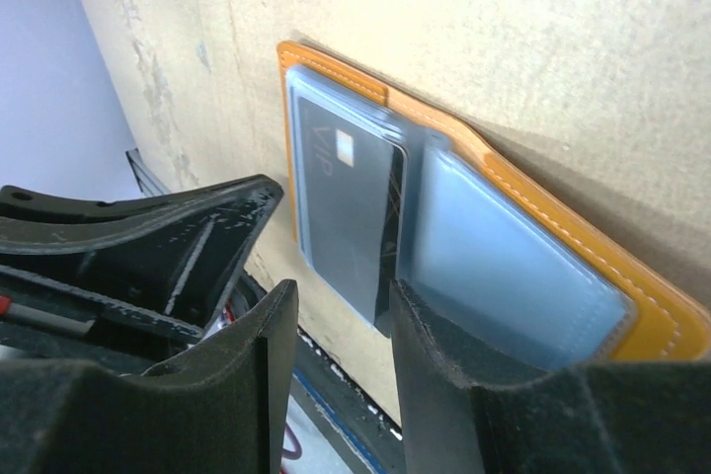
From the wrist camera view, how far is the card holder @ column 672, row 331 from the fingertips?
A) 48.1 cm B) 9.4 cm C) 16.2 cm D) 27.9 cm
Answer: B) 9.4 cm
